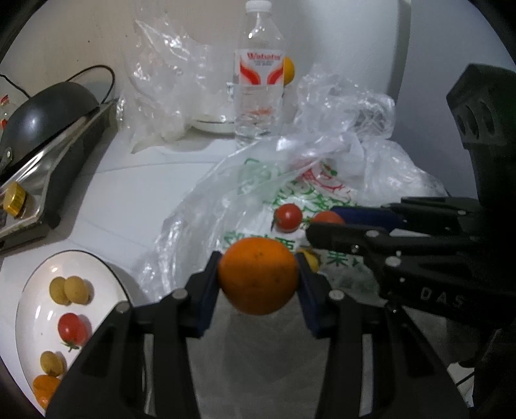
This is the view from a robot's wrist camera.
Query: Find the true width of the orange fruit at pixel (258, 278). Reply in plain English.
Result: Approximately 40 mm.
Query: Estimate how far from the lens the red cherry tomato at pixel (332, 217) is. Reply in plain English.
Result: It's 134 mm away.
